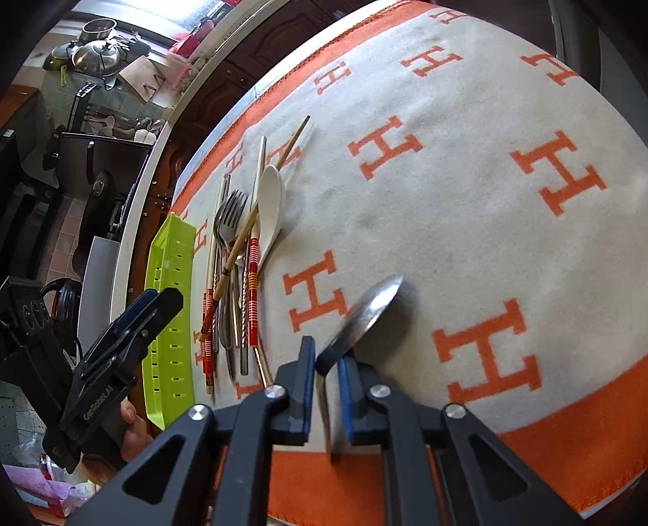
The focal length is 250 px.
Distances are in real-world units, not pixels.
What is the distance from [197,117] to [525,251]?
3.588 ft

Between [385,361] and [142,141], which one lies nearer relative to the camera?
[385,361]

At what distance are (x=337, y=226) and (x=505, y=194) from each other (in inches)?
4.23

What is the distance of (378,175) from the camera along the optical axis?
0.150 meters

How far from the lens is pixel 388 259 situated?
13.5cm

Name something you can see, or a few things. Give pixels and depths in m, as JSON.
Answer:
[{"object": "metal spoon", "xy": [371, 309], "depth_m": 0.111}, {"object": "tray", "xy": [176, 351], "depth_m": 0.255}]

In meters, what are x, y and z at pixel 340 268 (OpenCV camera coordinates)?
(0.009, -0.007, 0.154)

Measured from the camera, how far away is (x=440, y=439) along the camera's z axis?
0.061 metres

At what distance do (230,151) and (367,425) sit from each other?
38.5cm

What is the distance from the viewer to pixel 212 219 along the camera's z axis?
30.0cm

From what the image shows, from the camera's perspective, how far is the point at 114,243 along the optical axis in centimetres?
49.4

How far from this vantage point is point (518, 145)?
0.302 feet

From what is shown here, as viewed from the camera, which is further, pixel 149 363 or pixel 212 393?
pixel 149 363

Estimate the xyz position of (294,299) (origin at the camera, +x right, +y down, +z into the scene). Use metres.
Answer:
(-0.022, 0.014, 0.173)

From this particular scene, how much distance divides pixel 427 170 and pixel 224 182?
27.1cm

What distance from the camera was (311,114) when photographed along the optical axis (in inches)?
8.42

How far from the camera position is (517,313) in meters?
0.086

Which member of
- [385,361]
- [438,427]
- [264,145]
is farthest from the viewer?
[264,145]
